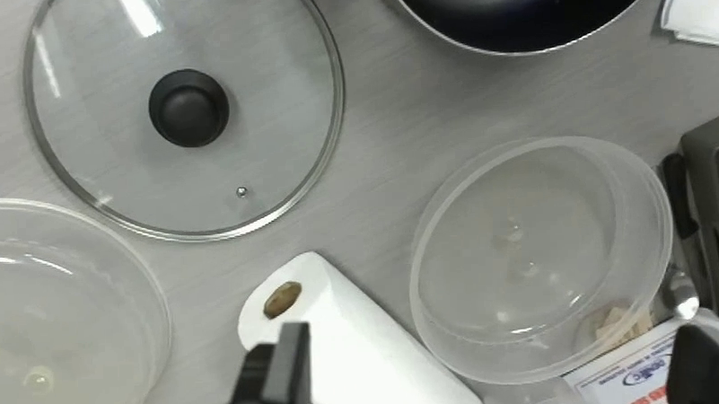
Q: If a gripper meant to grasp the rightmost of the black knob or the white paper roll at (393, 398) in the image slipped onto the other one, which did it end up grasping?
A: the black knob
Q: If this photo were printed on thin paper and viewed through the back against a light, would the white paper roll appear to the right or left of the black knob?
A: left
Q: Which is nearer to bumping into the bottom border of the picture: the black knob or the white paper roll?
A: the white paper roll
